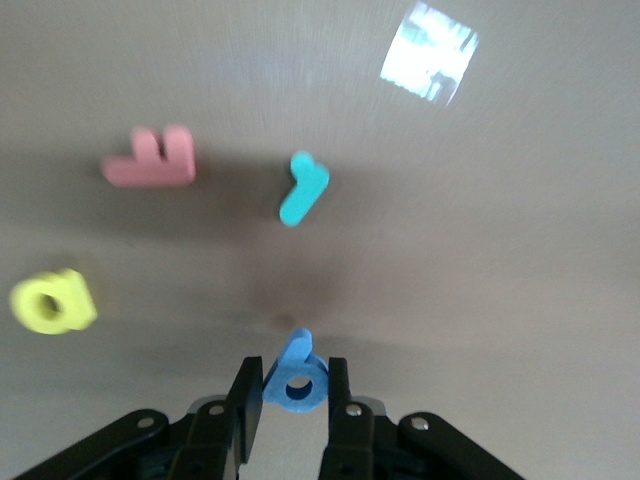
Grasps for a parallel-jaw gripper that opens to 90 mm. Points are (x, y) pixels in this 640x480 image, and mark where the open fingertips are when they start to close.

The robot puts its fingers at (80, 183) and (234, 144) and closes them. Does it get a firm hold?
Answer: Yes

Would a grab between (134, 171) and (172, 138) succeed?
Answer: No

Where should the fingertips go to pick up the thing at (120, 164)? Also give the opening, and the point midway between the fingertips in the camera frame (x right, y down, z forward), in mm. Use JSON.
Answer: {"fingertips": [[145, 97], [161, 210]], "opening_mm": 42, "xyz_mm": [-64, -32, 147]}

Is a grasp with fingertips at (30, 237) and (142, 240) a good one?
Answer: No

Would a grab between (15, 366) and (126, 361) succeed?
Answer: No

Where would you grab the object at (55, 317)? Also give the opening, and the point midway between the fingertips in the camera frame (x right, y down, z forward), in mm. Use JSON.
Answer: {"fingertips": [[3, 302], [111, 296]], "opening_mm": 44, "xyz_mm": [-111, 24, 161]}

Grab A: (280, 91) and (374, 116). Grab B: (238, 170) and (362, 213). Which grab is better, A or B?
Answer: B

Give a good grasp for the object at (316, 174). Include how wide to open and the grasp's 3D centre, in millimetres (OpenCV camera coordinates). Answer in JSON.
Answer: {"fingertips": [[258, 178], [347, 202]], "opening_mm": 37, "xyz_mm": [-7, -20, 154]}

